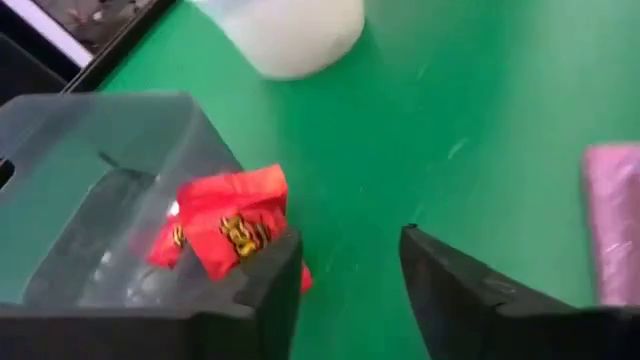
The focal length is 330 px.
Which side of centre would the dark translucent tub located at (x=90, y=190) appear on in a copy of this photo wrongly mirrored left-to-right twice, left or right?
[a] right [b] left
b
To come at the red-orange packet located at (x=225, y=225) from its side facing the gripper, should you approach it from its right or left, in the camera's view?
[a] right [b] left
a
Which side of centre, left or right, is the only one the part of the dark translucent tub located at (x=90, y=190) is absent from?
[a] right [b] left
a
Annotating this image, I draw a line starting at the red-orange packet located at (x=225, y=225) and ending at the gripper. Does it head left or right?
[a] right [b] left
a
